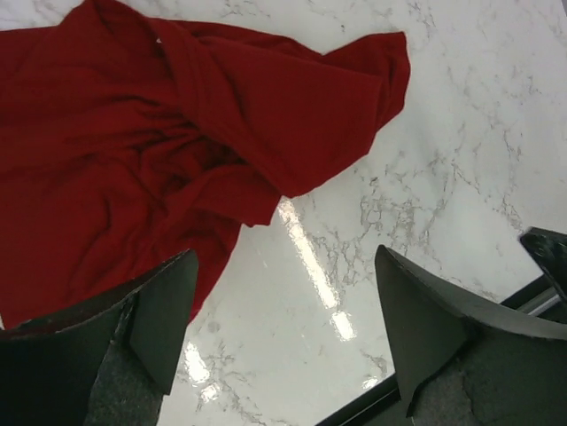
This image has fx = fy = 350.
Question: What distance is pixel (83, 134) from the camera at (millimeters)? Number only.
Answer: 303

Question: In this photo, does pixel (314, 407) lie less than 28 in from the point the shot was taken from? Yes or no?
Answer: Yes

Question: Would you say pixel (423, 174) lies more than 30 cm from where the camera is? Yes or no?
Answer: Yes

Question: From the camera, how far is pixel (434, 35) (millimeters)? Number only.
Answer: 421

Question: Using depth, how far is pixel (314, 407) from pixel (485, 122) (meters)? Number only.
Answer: 0.41

